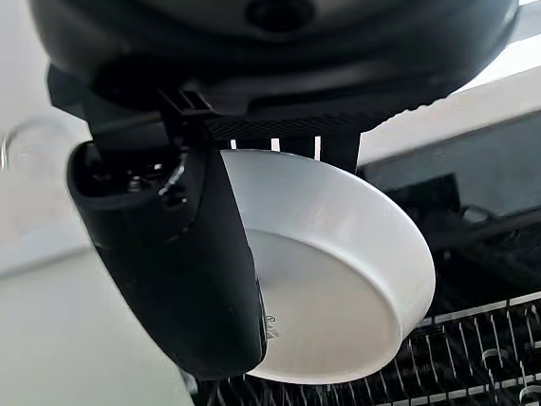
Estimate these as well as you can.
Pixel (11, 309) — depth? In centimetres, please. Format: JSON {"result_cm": 36.4}
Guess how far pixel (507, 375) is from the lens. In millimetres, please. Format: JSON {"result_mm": 327}
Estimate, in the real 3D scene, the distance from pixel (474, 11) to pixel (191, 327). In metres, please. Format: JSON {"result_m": 0.086}
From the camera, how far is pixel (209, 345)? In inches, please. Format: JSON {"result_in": 3.1}
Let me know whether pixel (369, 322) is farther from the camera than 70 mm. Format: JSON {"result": true}
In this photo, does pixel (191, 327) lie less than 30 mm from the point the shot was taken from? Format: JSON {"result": false}
